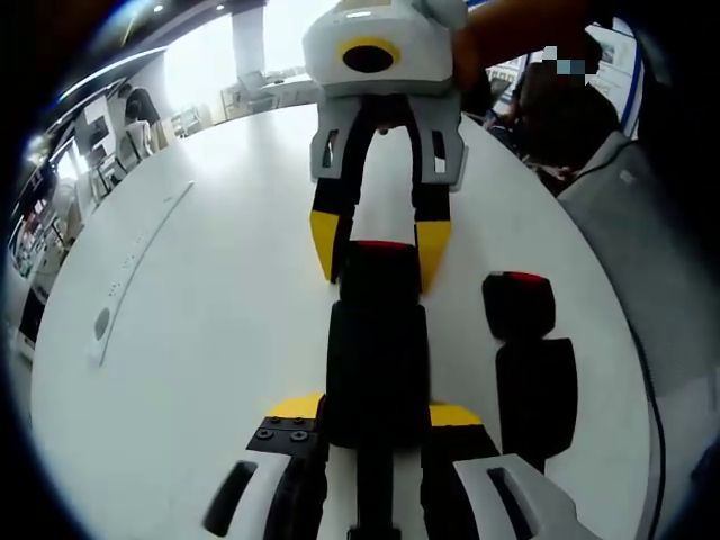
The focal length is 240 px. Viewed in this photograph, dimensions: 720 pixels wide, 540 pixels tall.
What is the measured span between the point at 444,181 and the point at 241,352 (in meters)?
0.174

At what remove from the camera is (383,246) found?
0.515 feet

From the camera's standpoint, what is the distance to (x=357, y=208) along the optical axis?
228mm

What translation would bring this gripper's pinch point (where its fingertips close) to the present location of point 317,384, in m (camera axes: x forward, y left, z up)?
(0.020, 0.037, -0.001)

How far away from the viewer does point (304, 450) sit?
0.205 feet

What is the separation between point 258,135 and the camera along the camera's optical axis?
378 mm

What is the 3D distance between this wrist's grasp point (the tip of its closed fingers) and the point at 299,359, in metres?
0.059

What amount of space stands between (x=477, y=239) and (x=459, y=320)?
9.4 cm

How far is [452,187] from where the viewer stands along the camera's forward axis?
131mm

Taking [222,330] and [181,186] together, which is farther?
[181,186]

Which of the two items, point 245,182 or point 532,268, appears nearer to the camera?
point 532,268

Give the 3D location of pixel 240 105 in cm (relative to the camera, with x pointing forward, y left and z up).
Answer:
(221.7, 184.5, 256.5)

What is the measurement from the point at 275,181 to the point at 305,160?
6.3 centimetres

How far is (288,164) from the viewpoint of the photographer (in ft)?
0.938

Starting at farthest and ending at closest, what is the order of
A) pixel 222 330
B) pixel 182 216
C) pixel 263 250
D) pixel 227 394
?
1. pixel 182 216
2. pixel 263 250
3. pixel 222 330
4. pixel 227 394

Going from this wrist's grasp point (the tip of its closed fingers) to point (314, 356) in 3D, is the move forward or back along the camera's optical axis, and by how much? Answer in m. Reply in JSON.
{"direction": "forward", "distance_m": 0.030}

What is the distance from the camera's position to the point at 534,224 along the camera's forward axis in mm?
236

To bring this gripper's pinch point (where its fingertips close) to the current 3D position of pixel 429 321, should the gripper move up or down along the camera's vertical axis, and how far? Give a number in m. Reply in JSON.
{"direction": "up", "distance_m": 0.035}

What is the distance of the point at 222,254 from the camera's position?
0.192 metres

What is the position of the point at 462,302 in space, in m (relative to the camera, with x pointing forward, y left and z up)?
(0.172, -0.069, -0.011)

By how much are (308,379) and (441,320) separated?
0.099 m

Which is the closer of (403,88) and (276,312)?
(403,88)

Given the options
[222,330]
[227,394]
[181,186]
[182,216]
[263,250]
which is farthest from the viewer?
[181,186]

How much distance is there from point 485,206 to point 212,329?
0.300 m

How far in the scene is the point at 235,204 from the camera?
0.237 m

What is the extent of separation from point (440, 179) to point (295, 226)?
0.464 feet

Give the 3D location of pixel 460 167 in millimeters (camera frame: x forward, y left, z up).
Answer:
(124, -54, 73)
